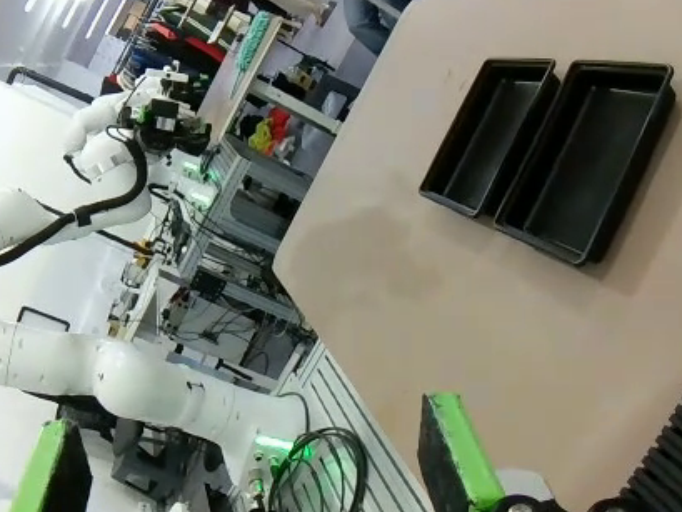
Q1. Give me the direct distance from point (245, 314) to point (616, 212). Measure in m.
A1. 3.225 meters

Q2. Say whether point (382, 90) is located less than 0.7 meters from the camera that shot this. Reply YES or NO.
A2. NO

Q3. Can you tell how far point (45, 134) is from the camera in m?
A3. 4.101 meters

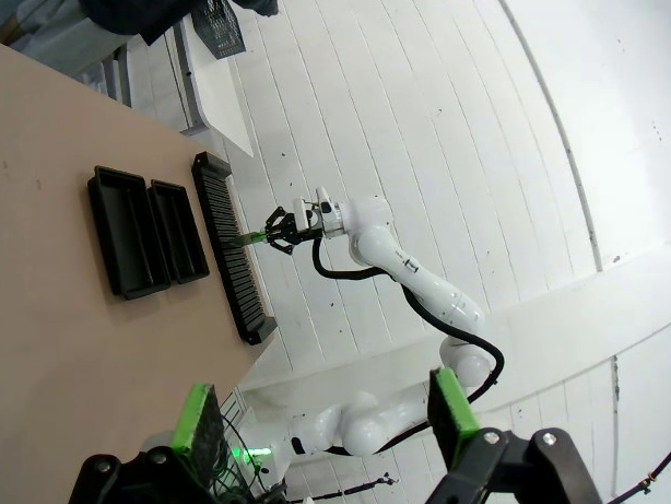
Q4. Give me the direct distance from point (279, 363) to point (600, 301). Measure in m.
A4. 1.886 meters

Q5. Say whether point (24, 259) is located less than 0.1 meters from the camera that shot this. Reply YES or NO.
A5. NO

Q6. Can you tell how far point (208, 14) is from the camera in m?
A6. 1.248 meters

